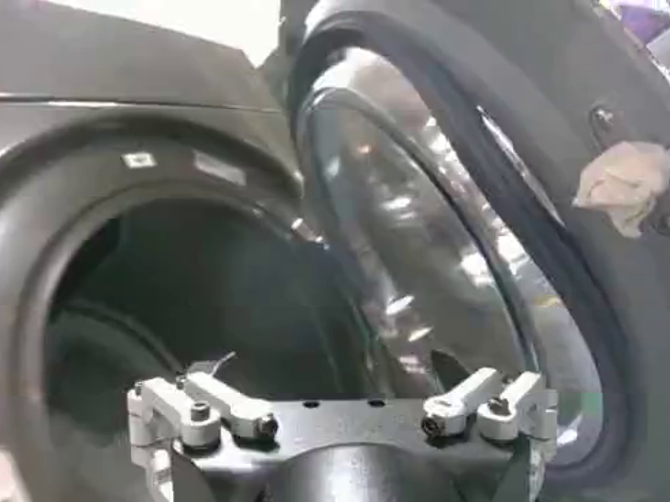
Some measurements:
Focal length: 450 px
**Quick one: depth of pixel (12, 384)?
A) 274 mm B) 134 mm**
A

**Quick one: depth of pixel (33, 112)?
A) 835 mm B) 1782 mm C) 391 mm D) 3802 mm**
C

**Quick one: depth of pixel (198, 154)?
A) 177 mm B) 507 mm C) 300 mm D) 857 mm**
B

**Quick one: depth of pixel (27, 97)?
A) 189 mm B) 399 mm C) 275 mm D) 130 mm**
B

**Quick one: depth of pixel (128, 202)?
A) 713 mm B) 420 mm**
B

